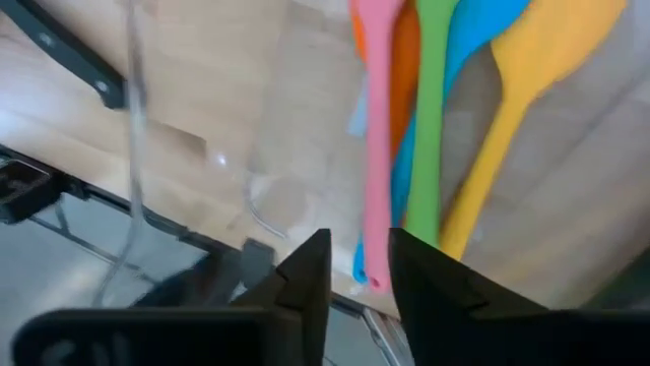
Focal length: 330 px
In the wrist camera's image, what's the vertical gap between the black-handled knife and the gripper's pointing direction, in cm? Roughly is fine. 7 up
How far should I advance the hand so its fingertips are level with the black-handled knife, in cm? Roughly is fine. 12
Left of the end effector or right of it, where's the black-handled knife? left
